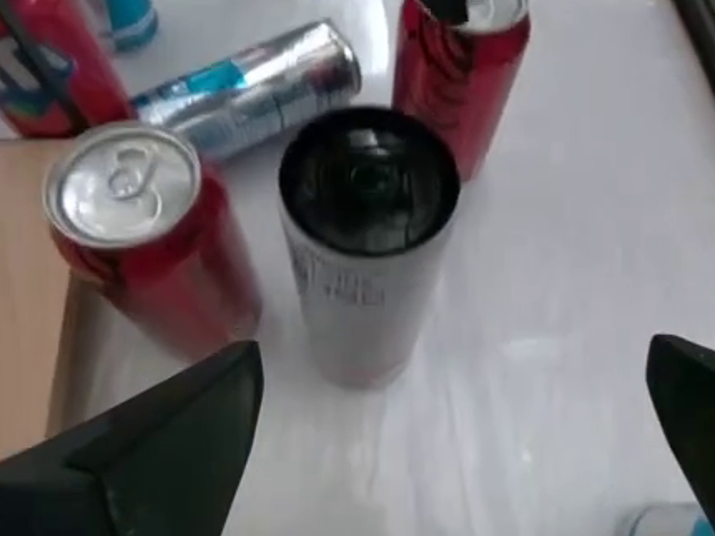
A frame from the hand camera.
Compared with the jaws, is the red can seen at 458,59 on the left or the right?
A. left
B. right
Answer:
B
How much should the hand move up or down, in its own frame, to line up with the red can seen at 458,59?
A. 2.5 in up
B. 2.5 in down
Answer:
A
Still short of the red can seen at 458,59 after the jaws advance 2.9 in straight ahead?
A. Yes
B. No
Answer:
A
